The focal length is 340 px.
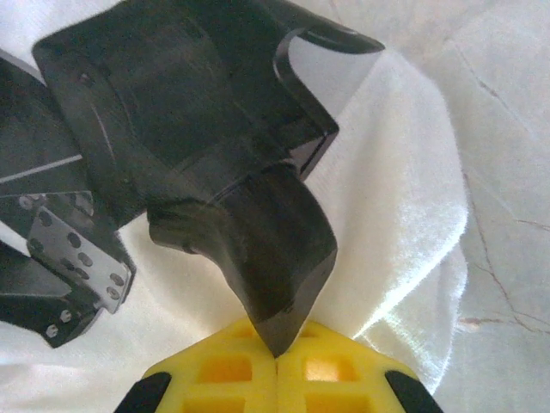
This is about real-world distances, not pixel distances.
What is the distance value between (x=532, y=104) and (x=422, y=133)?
23 millimetres

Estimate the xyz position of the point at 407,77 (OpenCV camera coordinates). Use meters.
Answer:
(0.033, -0.031, 0.081)

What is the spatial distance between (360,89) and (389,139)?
0.047ft

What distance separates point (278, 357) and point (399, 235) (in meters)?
0.041

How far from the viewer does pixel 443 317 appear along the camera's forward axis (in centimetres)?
9.2

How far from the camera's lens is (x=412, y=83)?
80 mm

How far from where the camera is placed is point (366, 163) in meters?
0.084

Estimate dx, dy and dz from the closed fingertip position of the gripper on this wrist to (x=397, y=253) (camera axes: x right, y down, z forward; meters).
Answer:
(0.030, -0.024, -0.009)

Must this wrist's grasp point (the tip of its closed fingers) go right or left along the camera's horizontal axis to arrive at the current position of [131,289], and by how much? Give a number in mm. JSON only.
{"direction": "left", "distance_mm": 51}

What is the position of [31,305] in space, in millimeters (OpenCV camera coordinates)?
(-87, 35, 122)

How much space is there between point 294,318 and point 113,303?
7.8cm

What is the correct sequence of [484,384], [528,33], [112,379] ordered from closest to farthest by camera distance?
[528,33] → [484,384] → [112,379]

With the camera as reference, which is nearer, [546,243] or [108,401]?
[546,243]

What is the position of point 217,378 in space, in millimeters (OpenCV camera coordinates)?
(-11, 37, 72)

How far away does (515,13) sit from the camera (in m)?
0.071

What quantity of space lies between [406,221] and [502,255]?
0.027m

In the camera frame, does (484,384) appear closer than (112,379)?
Yes

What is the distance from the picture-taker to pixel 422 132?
0.265ft

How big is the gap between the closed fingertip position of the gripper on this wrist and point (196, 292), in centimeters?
3.5

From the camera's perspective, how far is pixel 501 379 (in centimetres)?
9.2

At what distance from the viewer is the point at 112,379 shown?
0.135 meters

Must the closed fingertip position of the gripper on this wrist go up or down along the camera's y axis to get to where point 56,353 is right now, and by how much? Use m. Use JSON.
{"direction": "down", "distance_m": 0.023}

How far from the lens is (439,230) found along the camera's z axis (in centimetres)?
8.3

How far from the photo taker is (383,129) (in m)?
0.082

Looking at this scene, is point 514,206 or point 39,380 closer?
point 514,206

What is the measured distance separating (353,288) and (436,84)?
5.4 cm

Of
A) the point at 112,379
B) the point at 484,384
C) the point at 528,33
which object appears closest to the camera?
the point at 528,33
